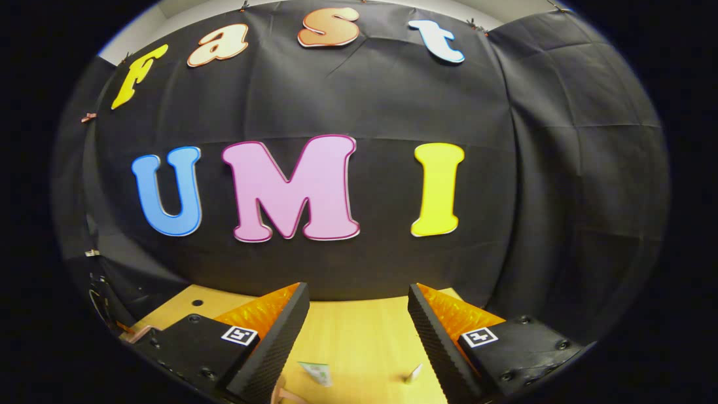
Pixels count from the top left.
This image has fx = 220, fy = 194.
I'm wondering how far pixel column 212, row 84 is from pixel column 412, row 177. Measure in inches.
25.7 inches
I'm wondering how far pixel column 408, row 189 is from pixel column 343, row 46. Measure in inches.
19.9 inches
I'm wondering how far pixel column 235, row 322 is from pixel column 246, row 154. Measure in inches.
18.9 inches
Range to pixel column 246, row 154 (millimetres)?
453 millimetres
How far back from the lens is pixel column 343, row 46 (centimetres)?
43.4 centimetres
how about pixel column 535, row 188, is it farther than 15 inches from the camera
Yes
